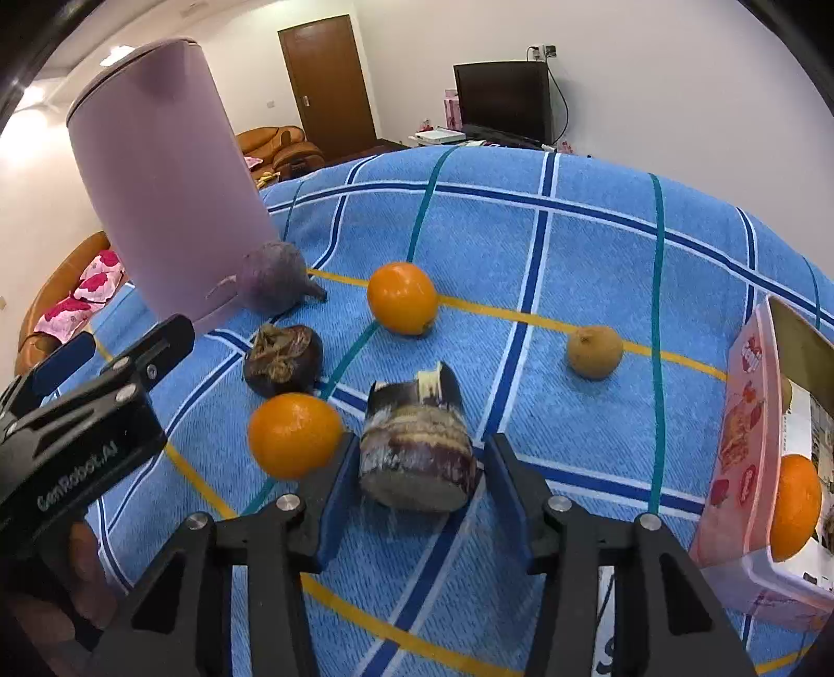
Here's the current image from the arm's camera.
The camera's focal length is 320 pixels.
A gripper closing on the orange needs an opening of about 0.04 metres.
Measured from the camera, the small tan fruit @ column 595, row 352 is 0.13 metres away.
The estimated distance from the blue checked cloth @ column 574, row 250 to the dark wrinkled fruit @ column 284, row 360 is 0.17 metres.
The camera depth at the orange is 0.16 metres.
